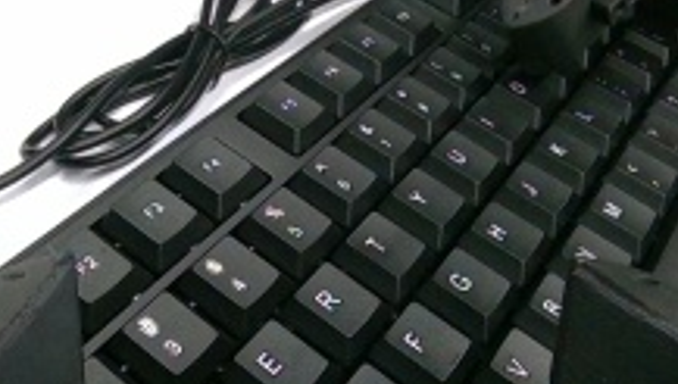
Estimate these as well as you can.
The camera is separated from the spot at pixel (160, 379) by 12 cm.
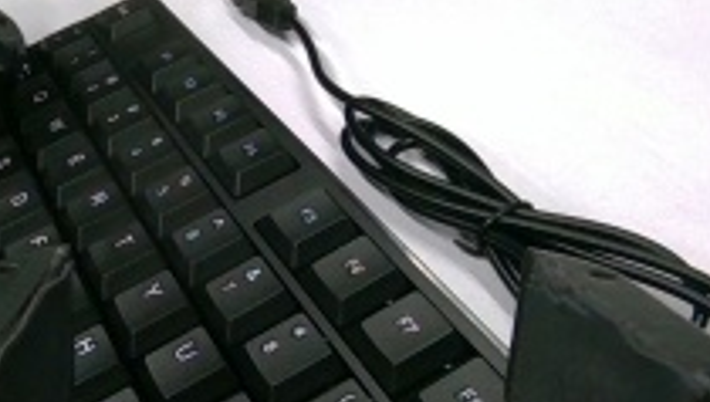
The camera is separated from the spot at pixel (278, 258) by 17 cm.
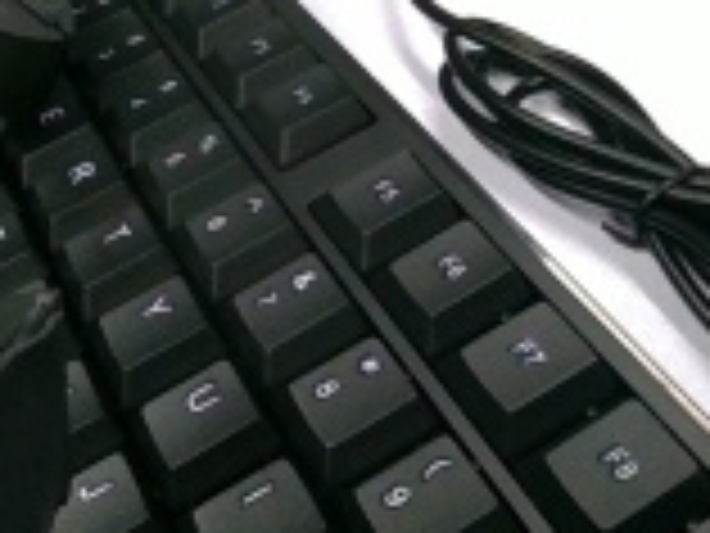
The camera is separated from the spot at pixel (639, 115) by 18 cm.
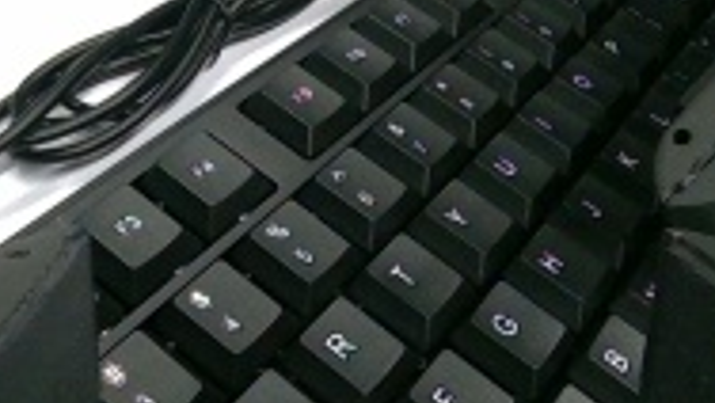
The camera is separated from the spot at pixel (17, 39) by 19 cm.
